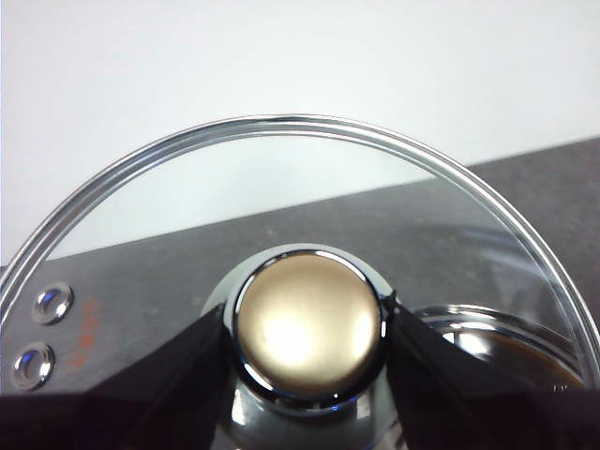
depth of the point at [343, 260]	0.11 m.
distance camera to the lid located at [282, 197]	0.82 m.
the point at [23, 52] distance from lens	0.62 m.
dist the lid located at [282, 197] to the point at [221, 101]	0.21 m.
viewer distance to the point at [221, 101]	0.71 m.
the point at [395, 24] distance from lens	0.70 m.
